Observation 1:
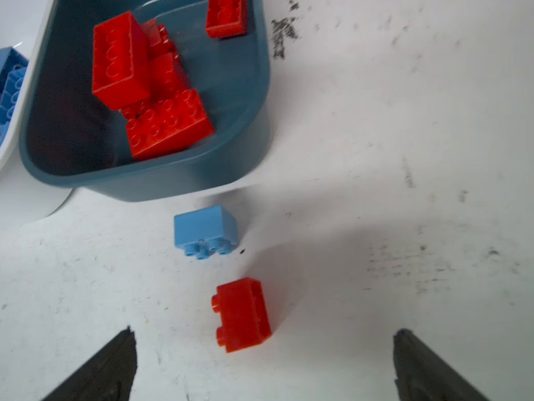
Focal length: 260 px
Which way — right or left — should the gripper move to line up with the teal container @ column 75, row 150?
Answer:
Left
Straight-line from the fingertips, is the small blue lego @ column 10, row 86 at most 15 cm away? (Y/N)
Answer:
N
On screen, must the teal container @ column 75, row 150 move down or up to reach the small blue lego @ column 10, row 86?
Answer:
Up
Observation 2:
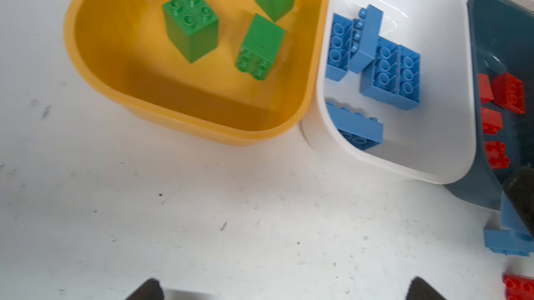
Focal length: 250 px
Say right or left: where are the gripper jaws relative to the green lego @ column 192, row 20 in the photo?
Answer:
Right
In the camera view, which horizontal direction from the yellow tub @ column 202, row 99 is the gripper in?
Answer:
Right
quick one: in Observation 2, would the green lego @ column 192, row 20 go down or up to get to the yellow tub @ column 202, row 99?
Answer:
Down
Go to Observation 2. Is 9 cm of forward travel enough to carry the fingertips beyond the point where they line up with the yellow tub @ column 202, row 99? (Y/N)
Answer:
N
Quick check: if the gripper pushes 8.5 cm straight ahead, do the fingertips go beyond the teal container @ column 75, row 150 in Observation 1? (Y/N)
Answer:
N
